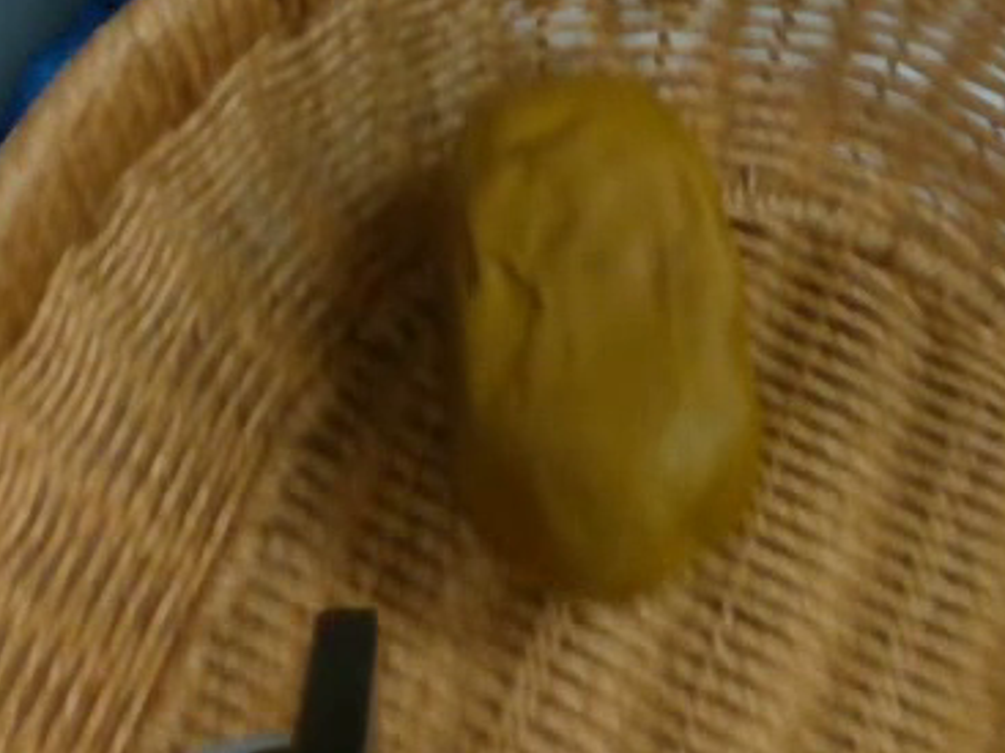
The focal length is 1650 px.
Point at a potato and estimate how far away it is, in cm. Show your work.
Position in the image: (601, 338)
Opposite edges: (601, 74), (611, 599)
Apparent span = sqrt((611 - 601)^2 + (599 - 74)^2) = 525 px
Actual span ≈ 9.0 cm
Depth = focal length * actual span / apparent span = 1650 * 9.0 / 525 = 28.3 cm
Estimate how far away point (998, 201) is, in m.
0.323
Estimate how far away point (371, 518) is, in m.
0.309
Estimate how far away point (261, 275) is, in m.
0.315
